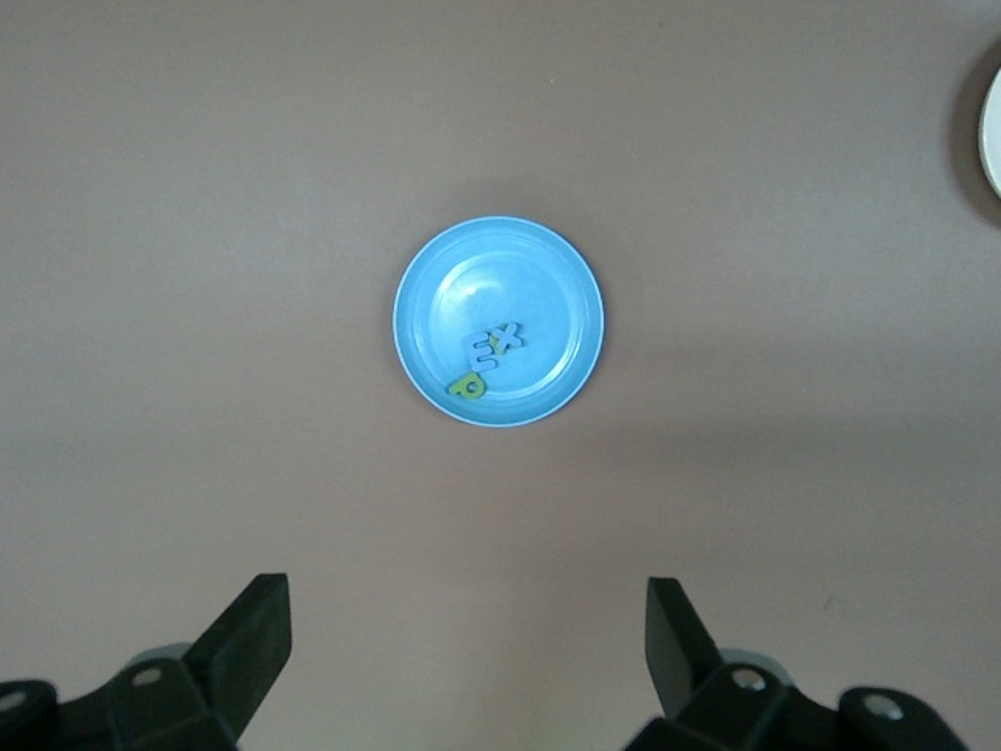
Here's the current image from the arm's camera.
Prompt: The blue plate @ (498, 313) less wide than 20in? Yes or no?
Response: yes

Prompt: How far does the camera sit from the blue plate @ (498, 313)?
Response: around 0.594m

